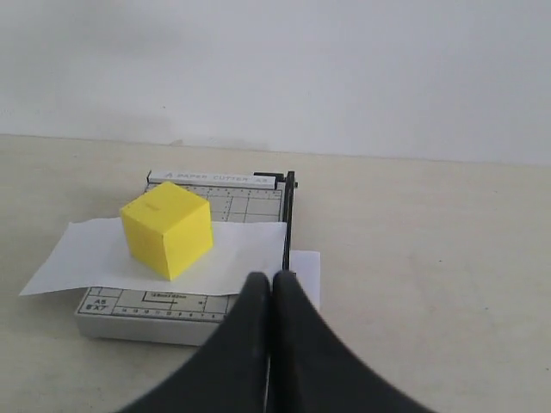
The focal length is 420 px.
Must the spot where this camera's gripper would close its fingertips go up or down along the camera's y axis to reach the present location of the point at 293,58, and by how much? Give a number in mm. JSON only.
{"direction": "up", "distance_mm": 207}

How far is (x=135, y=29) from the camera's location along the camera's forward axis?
59.7 centimetres

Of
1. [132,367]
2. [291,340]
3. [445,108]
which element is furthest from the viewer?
[445,108]

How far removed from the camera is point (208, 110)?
25.93 inches

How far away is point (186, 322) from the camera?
14.92 inches

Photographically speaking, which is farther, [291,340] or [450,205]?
[450,205]

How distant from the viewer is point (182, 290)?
406 mm

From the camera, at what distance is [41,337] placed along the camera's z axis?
1.338 ft

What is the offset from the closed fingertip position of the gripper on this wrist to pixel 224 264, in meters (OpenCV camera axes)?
(-0.048, 0.049, 0.312)

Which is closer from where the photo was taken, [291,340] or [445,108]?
[291,340]

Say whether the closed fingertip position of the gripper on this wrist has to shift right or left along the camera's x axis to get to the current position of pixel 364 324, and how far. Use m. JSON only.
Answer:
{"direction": "right", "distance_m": 0.091}

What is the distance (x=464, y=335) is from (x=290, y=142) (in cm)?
37.2

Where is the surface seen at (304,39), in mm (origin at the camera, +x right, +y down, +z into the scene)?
(45, -193, 575)

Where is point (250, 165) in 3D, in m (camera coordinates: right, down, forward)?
(-0.031, -0.026, 0.653)

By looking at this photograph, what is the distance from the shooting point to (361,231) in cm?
53.2

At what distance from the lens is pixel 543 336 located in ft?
1.34

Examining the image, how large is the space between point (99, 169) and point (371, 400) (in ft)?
2.11

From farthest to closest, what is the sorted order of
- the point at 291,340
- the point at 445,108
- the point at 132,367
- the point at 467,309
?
the point at 445,108 > the point at 467,309 > the point at 132,367 > the point at 291,340

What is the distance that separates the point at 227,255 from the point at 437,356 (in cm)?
21.9

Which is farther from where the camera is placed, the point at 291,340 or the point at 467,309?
the point at 467,309

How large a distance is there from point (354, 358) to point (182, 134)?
0.64 metres

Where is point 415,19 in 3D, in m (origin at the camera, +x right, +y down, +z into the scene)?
(0.182, -0.206, 0.542)

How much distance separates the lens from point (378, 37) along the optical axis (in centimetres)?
56.1

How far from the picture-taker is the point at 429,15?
21.14 inches

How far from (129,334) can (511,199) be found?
0.51m

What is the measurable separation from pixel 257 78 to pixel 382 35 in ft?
0.59

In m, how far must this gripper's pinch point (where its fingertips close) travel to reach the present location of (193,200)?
0.31
